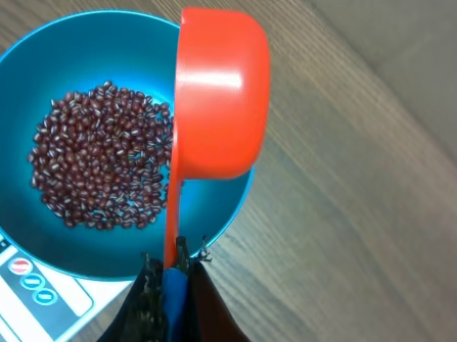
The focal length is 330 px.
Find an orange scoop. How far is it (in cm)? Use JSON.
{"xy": [223, 50], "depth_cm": 9.8}
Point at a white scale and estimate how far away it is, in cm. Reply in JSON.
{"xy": [39, 304], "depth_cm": 23.9}
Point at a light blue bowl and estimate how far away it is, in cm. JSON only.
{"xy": [94, 47], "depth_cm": 23.6}
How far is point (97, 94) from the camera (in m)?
0.259
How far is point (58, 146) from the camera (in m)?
0.239
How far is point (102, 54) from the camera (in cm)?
24.4
